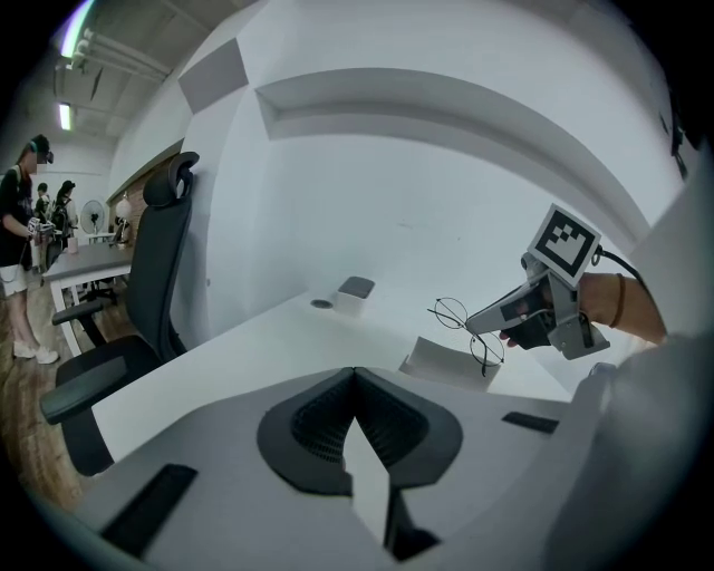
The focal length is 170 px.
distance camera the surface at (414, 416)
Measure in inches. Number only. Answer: 2.3
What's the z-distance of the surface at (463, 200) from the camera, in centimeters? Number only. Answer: 40.9
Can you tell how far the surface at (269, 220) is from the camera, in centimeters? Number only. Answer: 55.2
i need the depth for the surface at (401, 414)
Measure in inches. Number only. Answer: 2.5
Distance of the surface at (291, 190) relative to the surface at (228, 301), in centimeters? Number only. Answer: 46.6
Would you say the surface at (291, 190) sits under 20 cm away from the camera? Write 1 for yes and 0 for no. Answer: 0
